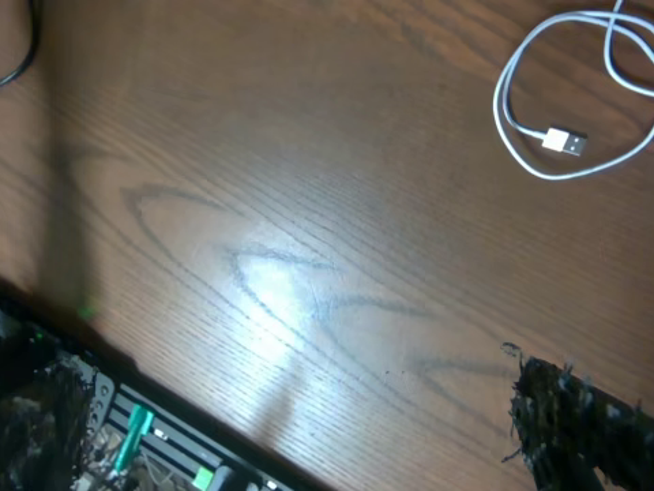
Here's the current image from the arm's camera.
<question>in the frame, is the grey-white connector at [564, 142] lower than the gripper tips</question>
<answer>no</answer>
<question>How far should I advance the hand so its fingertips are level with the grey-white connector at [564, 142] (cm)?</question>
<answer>24.5 cm</answer>
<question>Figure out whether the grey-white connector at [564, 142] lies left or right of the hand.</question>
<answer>right</answer>
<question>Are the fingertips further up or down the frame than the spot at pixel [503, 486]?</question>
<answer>up</answer>
